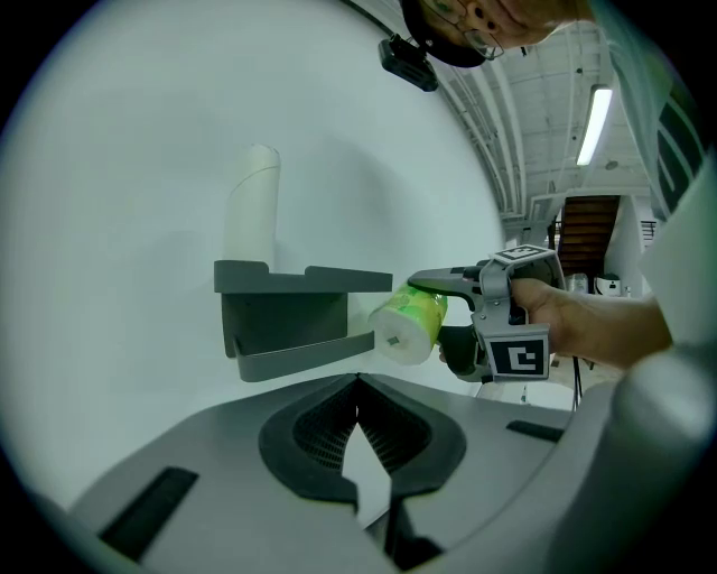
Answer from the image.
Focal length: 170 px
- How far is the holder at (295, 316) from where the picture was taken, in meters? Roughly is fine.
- Looks like 0.20 m.
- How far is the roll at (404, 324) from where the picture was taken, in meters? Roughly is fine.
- Looks like 0.20 m.
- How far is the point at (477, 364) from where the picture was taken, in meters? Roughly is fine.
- Looks like 0.16 m.
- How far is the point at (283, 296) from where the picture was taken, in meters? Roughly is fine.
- Looks like 0.19 m.
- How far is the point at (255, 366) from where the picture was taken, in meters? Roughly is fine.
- Looks like 0.10 m.
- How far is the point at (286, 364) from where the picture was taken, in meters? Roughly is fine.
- Looks like 0.12 m.
